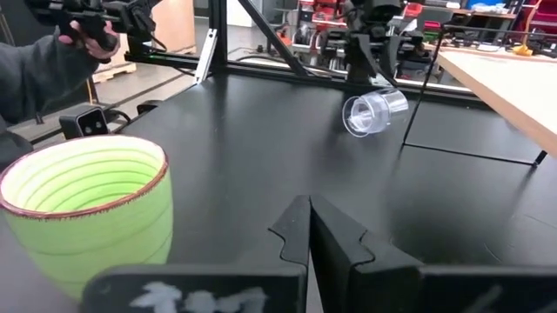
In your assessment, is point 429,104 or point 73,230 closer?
point 73,230

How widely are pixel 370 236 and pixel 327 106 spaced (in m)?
0.526

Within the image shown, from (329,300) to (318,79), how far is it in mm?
673

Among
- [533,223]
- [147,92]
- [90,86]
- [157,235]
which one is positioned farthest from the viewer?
[147,92]

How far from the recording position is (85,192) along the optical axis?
0.199 meters

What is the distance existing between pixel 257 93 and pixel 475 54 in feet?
1.305

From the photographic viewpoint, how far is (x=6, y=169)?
15.9 centimetres

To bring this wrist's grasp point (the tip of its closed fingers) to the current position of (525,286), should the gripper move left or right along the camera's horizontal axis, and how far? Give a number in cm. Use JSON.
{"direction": "right", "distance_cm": 2.0}

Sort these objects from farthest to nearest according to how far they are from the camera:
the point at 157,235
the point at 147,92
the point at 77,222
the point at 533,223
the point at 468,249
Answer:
the point at 147,92, the point at 533,223, the point at 468,249, the point at 157,235, the point at 77,222

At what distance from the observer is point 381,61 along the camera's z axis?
519 millimetres

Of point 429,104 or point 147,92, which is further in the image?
point 147,92

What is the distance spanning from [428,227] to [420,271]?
29.9 cm

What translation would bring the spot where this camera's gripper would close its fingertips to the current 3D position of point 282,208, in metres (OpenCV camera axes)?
(-0.008, 0.036, 0.199)

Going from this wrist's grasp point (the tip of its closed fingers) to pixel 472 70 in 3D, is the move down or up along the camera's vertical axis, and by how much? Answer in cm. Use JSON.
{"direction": "up", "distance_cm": 10.9}

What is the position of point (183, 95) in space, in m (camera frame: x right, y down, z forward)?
(-0.202, -0.131, 0.589)

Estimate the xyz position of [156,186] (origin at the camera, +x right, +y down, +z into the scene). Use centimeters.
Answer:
(-7.1, 1.6, 16.2)

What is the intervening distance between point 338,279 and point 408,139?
17.87 inches

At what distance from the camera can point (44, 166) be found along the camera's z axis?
0.580ft

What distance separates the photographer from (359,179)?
14.29 inches

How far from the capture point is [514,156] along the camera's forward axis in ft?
1.453

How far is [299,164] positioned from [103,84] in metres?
3.612

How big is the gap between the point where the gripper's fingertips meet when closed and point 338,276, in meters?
0.043

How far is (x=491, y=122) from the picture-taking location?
22.00 inches

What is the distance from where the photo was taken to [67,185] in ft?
0.620

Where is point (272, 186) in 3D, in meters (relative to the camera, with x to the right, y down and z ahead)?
(-0.009, 0.034, 0.340)

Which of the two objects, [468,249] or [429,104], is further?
[429,104]

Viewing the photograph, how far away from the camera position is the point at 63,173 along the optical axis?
187 millimetres
